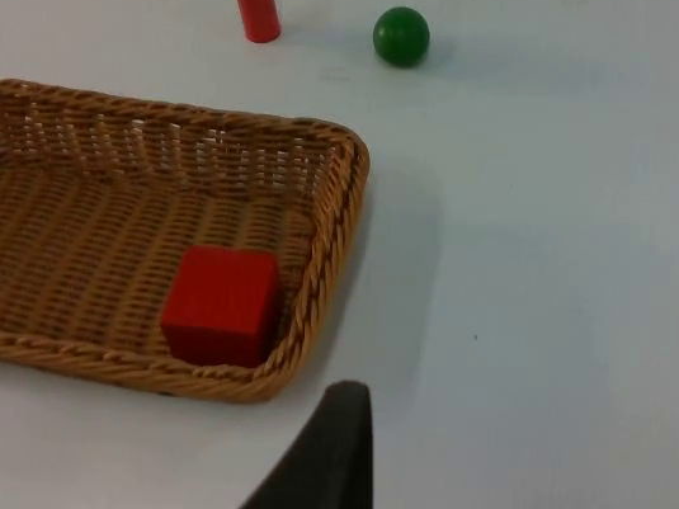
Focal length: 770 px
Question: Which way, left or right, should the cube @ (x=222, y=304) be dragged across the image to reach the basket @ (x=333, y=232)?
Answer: right

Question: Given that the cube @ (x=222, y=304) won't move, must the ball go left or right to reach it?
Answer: left

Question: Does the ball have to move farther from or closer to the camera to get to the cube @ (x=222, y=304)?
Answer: closer

